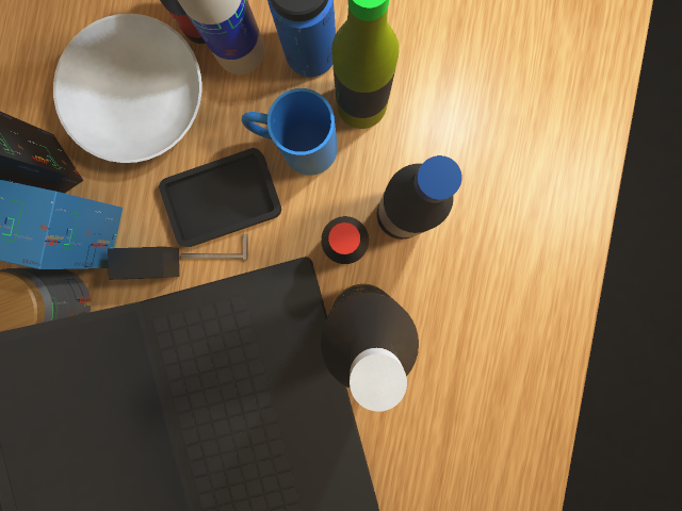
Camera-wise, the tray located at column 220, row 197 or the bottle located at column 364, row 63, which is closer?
The bottle
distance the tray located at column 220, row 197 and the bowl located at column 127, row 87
0.173 meters
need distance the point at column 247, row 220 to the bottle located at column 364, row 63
0.229 meters
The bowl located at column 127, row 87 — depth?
0.546 meters
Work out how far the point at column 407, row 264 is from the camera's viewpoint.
0.539 meters
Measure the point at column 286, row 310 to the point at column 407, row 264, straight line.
0.152 meters
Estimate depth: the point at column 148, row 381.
0.514 meters
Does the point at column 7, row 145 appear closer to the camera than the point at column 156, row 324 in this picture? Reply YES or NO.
YES
